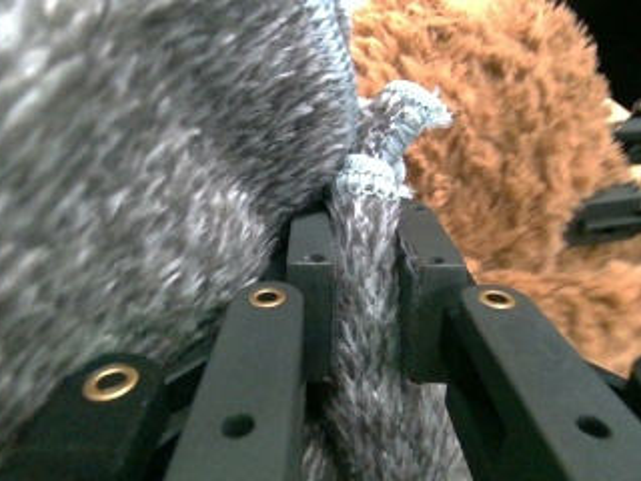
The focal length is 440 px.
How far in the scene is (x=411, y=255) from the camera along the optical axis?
0.087 meters

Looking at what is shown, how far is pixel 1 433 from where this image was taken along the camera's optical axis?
0.070 meters

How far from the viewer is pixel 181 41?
7.8 cm

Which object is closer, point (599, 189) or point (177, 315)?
point (177, 315)

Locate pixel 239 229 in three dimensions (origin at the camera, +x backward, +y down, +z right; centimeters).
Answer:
(-10.1, -0.3, -1.9)

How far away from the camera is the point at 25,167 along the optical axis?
6.2 cm

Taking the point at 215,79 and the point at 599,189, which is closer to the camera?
the point at 215,79

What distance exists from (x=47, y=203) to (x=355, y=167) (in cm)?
6.3

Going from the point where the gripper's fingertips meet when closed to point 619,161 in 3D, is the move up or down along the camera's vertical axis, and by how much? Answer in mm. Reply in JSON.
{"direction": "up", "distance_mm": 34}

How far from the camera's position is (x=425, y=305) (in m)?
0.081

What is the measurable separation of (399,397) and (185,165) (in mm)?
63

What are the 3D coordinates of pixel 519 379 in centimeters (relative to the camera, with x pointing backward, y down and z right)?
(-5.7, 1.8, 2.6)

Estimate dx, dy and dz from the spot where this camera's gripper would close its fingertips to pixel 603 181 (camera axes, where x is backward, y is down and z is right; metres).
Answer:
(-0.095, -0.024, 0.128)

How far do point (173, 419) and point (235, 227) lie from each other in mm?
45

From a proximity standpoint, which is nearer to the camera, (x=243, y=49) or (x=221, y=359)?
(x=221, y=359)

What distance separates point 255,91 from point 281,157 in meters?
0.019

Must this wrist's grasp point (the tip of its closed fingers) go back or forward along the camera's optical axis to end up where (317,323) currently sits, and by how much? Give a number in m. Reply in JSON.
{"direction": "back", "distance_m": 0.025}

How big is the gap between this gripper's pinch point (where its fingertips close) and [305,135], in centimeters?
2.4

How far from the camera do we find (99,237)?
0.245ft

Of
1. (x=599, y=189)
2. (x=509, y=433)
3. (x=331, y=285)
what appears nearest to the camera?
(x=509, y=433)

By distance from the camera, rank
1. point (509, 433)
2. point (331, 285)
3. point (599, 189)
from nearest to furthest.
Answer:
point (509, 433), point (331, 285), point (599, 189)

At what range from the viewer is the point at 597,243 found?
7.96 inches

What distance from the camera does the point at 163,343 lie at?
0.090m

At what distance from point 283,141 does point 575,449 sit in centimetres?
8.4

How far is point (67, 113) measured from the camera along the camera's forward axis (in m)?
0.065

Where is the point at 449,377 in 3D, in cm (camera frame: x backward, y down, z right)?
(-7.9, 2.5, 2.4)

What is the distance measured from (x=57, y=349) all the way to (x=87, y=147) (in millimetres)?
32
